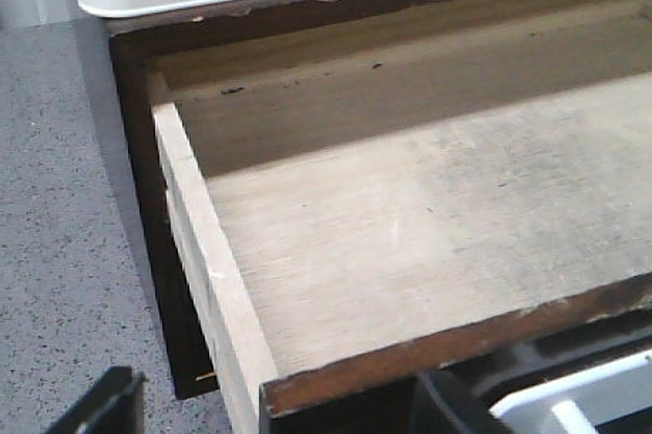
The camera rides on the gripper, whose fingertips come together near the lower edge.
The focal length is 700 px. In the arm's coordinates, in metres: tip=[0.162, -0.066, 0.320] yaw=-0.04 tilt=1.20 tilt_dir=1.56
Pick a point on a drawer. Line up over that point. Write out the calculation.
Drawer: at (410, 191)
Where the gripper would land: below the picture
Gap right in the picture ≈ 0.056 m
Gap up in the picture ≈ 0.181 m
Picture right, in the arm's axes = (cos(yaw), sin(yaw)) = (cos(-0.04), sin(-0.04)) = (0.999, -0.040)
Picture up, in the arm's axes = (-sin(yaw), cos(yaw)) = (0.040, 0.999)
Move = gap right * picture right + gap up * picture up = 0.056 * (0.999, -0.040) + 0.181 * (0.040, 0.999) = (0.063, 0.179) m
New position = tip + move = (0.162, -0.066) + (0.063, 0.179) = (0.225, 0.113) m
Length of the move = sqrt(0.063^2 + 0.179^2) = 0.190 m
Lined up before the move (within 0.02 m)? 0.190 >= 0.02, so no
